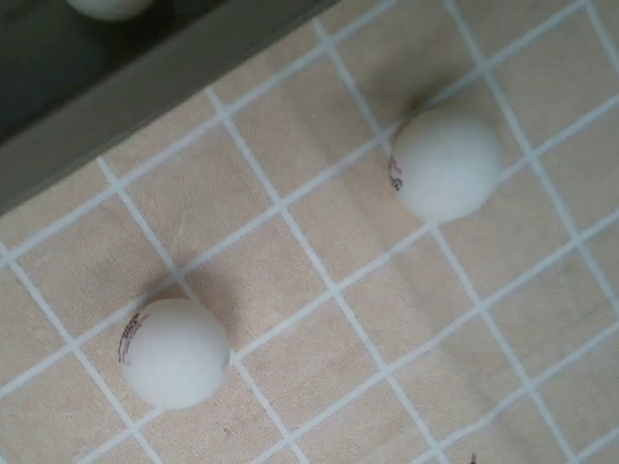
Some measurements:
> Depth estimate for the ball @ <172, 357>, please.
Around 27.1 centimeters.
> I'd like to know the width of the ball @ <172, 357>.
Looks like 3.8 centimeters.
